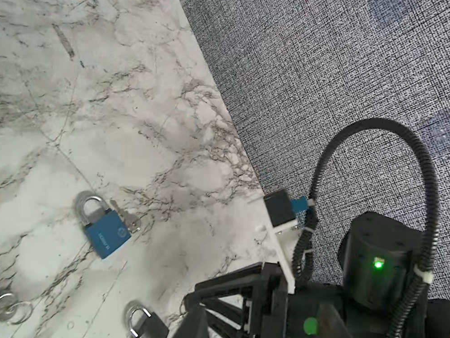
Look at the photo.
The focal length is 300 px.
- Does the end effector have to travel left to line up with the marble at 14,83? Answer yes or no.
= yes
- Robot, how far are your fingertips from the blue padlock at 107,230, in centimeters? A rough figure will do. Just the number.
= 28
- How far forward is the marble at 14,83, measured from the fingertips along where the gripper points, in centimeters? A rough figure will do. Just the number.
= 25
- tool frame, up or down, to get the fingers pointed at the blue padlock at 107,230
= down
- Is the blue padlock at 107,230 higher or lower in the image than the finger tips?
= higher
